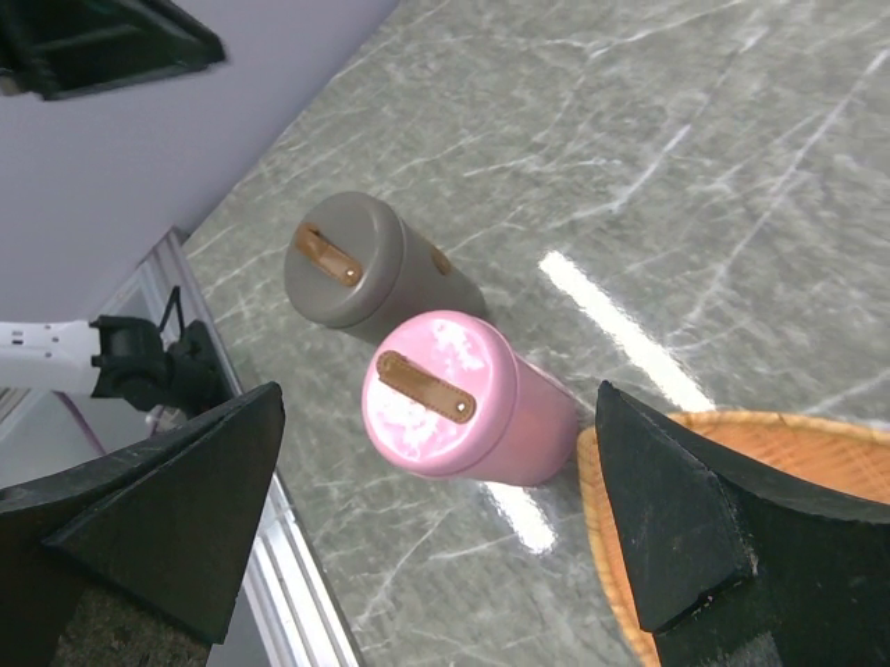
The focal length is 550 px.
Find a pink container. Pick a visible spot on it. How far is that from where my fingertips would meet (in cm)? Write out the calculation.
Where the fingertips would meet: pixel (435, 398), depth ≈ 14.9 cm
Pink container: pixel (455, 406), depth ≈ 32.8 cm
Ahead = object depth - fingertip depth = 32.8 - 14.9 = 17.9 cm
Right of the fingertips ≈ 0.5 cm
Down from the fingertips ≈ 2.7 cm
Distance = sqrt(ahead^2 + right^2 + down^2) = sqrt(17.9^2 + 0.5^2 + 2.7^2) = 18.1 cm
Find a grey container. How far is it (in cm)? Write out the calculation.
Location: (363, 271)
Edge pixels: (338, 330), (421, 236)
Size in pixels = sqrt((421 - 338)^2 + (330 - 236)^2) = 125 px
True size ≈ 9.7 cm
Depth = focal length * true size / size in pixels = 550 * 9.7 / 125 = 42.7 cm
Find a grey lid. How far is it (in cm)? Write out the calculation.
Location: (353, 221)
Edge pixels: (316, 321), (372, 197)
Size in pixels = sqrt((372 - 316)^2 + (321 - 197)^2) = 136 px
True size ≈ 10.1 cm
Depth = focal length * true size / size in pixels = 550 * 10.1 / 136 = 40.8 cm
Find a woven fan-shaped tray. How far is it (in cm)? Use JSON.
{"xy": [842, 457], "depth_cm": 33.6}
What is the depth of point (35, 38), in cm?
26.4
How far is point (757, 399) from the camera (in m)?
0.401
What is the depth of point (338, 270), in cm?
39.7
